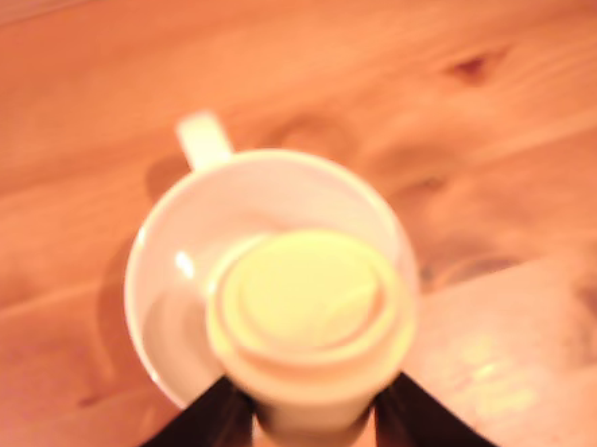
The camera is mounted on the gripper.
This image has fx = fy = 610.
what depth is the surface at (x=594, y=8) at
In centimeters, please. 29.1
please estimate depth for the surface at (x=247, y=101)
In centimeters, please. 27.7
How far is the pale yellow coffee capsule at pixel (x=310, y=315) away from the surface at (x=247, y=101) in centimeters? 19.9
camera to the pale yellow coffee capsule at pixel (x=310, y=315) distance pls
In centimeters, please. 9.2
